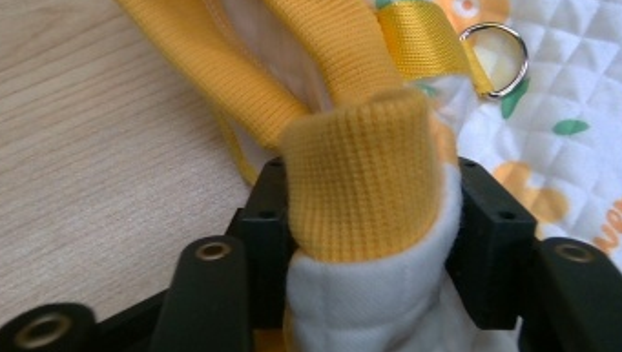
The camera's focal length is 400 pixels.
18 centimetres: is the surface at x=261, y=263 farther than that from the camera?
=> No
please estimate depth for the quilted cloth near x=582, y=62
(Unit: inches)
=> About 4.3 inches.
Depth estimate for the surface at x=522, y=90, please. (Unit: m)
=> Approximately 0.116 metres.
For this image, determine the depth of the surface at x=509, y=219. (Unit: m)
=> Estimated at 0.070 metres.
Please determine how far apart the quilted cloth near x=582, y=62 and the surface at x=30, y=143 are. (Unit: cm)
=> 15.9 centimetres or so.
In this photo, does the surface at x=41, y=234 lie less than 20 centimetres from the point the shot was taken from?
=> Yes
